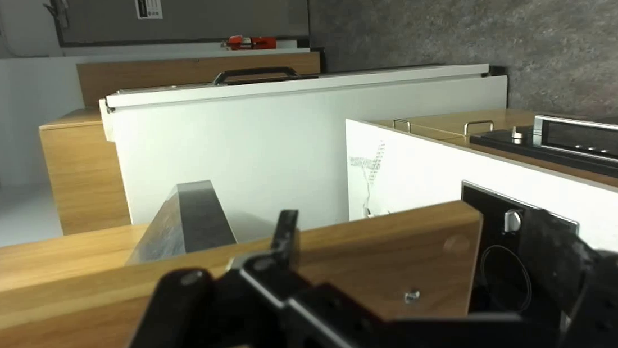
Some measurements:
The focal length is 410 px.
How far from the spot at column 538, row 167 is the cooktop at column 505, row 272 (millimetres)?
around 250mm
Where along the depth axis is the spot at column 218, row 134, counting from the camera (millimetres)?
around 1654mm
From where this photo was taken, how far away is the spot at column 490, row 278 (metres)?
around 0.927m
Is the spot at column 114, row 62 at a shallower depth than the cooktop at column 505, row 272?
no
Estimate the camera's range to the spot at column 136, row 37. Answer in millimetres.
around 3986mm
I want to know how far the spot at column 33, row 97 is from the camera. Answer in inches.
around 149.8in
